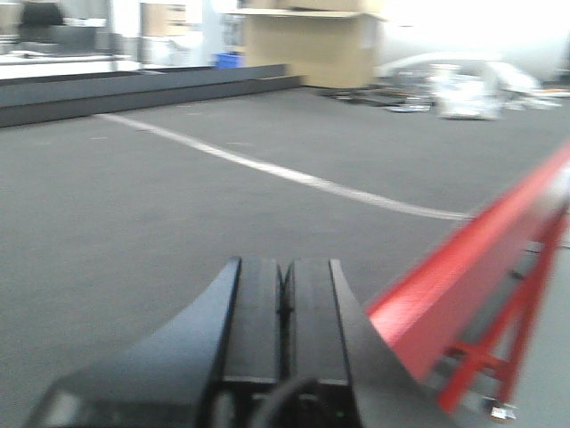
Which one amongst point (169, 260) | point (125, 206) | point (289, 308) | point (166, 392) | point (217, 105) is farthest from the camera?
point (217, 105)

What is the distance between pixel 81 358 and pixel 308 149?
52.9 cm

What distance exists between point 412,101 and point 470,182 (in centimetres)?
64.3

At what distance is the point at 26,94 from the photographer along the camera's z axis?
829 mm

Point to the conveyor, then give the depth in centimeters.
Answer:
(134,215), 49.2 centimeters

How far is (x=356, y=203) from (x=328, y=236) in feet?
0.334

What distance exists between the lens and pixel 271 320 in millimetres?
96

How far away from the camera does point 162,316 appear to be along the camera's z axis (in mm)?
331

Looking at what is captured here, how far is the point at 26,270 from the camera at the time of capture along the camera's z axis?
38.2 centimetres

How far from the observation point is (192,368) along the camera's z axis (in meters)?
0.072

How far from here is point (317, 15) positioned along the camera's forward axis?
132.7 cm

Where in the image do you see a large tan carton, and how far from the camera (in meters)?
[308,49], 1.399 meters

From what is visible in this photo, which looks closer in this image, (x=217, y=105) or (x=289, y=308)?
(x=289, y=308)

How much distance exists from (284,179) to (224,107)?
45.0 cm

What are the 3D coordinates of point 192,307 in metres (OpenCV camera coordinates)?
(-0.018, 0.025, 0.099)

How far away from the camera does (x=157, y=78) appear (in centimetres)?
98.6

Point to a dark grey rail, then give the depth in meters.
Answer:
(134,85), 0.943 meters

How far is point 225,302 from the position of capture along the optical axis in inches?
3.93

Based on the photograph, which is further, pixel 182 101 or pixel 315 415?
pixel 182 101

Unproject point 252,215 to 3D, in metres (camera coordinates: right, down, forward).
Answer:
(-0.024, 0.024, 0.500)
